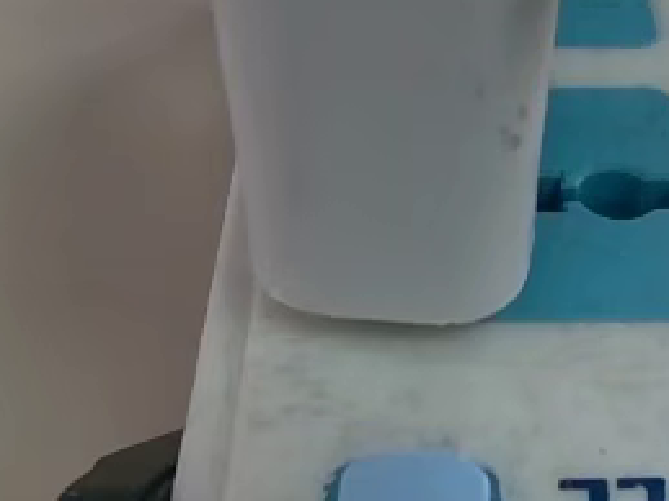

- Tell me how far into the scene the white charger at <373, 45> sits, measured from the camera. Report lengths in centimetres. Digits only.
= 7.1
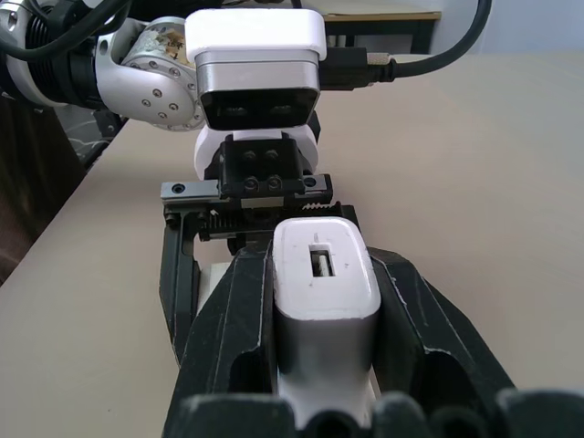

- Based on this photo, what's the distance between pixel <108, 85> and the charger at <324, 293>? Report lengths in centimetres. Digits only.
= 21.1
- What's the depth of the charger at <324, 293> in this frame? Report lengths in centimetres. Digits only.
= 7.4
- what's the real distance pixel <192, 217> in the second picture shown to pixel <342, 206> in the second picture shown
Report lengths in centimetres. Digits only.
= 6.6
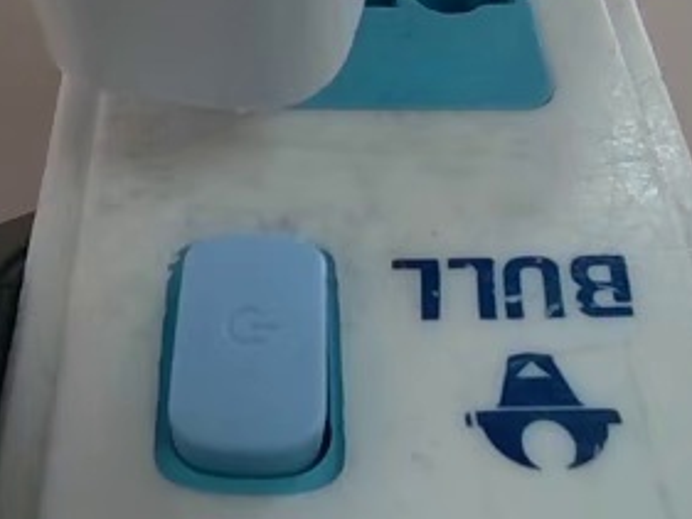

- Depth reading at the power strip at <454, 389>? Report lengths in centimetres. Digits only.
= 7.2
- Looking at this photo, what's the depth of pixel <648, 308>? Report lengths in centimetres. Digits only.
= 7.7
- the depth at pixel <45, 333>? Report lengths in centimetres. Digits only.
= 7.2
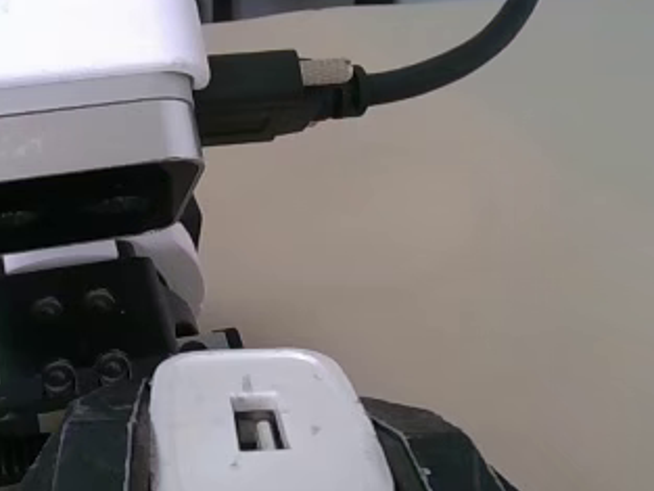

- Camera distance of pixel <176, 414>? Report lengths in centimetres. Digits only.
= 7.9
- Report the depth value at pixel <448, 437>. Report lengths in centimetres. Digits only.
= 8.0
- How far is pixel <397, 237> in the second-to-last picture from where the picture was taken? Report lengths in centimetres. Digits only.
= 7.9
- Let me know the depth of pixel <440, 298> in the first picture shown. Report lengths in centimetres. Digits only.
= 8.6
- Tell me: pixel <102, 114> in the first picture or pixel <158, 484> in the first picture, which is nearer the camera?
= pixel <158, 484> in the first picture
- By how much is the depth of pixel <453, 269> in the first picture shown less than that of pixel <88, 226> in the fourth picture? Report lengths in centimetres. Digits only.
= 6.2
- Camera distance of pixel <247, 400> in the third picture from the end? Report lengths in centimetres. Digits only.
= 5.1
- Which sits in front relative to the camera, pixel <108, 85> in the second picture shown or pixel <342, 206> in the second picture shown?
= pixel <342, 206> in the second picture shown
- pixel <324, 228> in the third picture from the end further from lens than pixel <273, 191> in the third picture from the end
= No.
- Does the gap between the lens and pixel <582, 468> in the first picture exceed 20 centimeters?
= No.
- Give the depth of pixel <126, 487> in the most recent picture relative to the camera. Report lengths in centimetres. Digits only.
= 6.6
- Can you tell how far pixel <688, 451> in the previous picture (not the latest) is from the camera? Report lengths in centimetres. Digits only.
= 7.1
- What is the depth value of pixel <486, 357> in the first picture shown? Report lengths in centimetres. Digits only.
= 8.6
